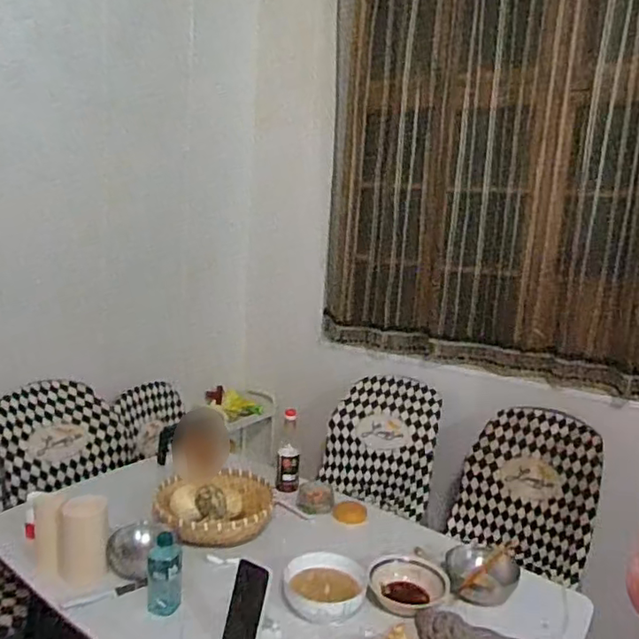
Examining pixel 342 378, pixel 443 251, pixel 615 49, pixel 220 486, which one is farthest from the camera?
pixel 342 378

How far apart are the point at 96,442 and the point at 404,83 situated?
67.90 inches

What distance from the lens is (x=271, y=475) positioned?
1.688 meters

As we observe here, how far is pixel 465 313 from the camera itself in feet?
7.419

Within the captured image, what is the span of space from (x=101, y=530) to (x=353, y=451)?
1.175 m

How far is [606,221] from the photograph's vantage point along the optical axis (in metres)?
2.023

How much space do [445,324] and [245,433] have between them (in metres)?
0.996

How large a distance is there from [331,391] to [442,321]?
579 millimetres

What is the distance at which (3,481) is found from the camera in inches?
66.48

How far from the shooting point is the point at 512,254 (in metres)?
2.177

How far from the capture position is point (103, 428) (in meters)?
2.041

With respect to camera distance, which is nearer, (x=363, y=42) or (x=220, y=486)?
(x=220, y=486)

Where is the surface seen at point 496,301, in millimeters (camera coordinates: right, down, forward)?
(661, -68, 2218)

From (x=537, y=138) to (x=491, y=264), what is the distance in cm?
46.6

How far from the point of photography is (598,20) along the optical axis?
194.0 cm

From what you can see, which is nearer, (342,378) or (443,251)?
(443,251)

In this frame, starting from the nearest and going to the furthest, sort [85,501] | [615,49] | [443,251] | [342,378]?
[85,501], [615,49], [443,251], [342,378]

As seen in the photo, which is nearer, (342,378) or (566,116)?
(566,116)

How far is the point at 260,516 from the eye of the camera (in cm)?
139.0

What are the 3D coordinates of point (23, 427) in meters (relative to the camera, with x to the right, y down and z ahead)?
(-0.892, 0.324, 1.795)

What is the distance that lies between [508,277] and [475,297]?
14.1 cm

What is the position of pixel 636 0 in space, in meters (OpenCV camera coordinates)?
(0.998, -1.004, 1.872)

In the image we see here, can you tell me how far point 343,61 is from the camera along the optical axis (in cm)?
236.7
